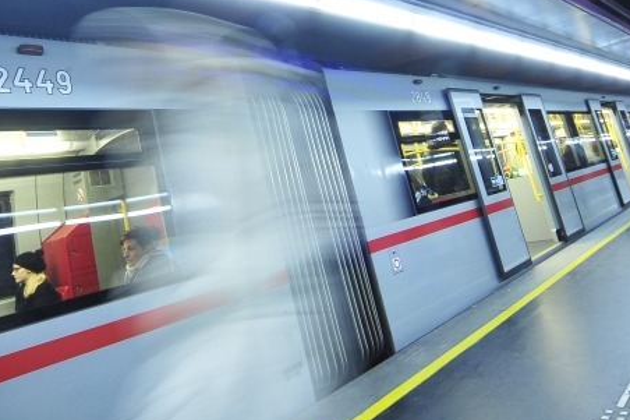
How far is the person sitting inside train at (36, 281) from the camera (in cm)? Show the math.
Edges: (26, 251), (39, 308)
Physical span ≈ 28.0 cm
Span in the image = √((39 − 26)² + (308 − 251)²) = 58 px
Focal length ≈ 470 px
Depth = focal length × physical span / span in the image = 470 × 28.0 / 58 = 226.9 cm
